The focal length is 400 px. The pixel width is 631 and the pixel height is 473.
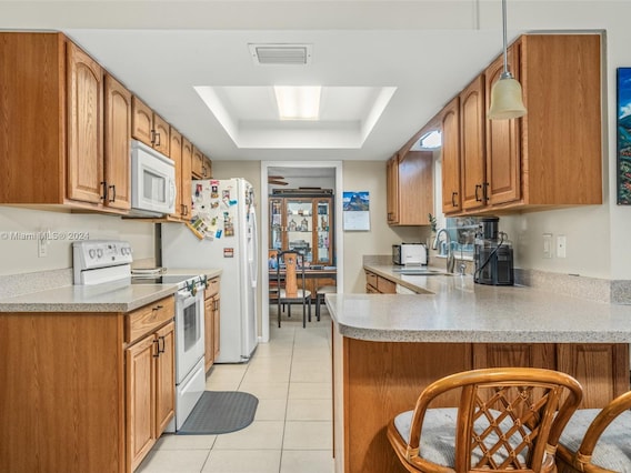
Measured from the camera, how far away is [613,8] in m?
1.84

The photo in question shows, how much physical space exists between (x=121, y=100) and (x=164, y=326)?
4.54 feet

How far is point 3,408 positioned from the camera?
173 cm

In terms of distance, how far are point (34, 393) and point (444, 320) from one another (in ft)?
5.86

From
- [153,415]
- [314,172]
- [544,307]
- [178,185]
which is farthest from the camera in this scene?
[314,172]

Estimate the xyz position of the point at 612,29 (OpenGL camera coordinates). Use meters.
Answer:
(1.34, 0.94, -1.84)

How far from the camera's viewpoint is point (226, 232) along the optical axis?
3.80 m

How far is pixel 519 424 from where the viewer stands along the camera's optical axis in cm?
102

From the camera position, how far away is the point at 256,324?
14.2ft

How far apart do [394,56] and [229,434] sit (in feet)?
7.61

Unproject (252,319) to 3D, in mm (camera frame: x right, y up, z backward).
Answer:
(-654, -859, -4101)

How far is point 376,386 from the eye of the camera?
1438 mm

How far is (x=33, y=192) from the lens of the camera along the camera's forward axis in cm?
182

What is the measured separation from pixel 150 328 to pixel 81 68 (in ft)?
4.46

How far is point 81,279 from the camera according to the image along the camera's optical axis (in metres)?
2.37

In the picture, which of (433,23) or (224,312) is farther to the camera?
(224,312)

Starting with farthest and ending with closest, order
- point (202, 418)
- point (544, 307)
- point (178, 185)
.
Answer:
1. point (178, 185)
2. point (202, 418)
3. point (544, 307)

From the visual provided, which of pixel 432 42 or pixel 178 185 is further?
pixel 178 185

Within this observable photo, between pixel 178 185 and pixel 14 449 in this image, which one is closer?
pixel 14 449

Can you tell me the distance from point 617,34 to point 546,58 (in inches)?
12.2

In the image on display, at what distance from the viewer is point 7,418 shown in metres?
1.73

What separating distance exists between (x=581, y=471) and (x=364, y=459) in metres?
0.66

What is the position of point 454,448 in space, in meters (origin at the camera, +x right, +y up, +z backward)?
(0.37, -0.57, -1.08)
